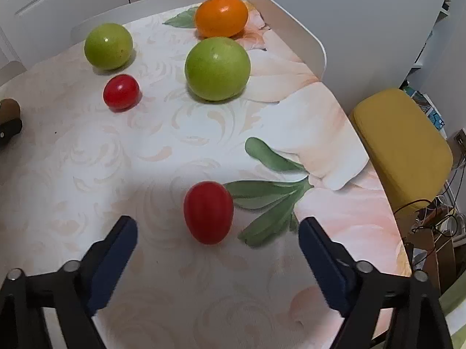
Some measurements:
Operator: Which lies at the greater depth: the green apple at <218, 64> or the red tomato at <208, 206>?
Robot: the green apple
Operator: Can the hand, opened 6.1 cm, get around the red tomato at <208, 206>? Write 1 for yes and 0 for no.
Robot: 1
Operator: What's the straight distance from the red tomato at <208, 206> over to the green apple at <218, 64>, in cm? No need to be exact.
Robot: 10 cm
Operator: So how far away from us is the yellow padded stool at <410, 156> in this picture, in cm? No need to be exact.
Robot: 48 cm
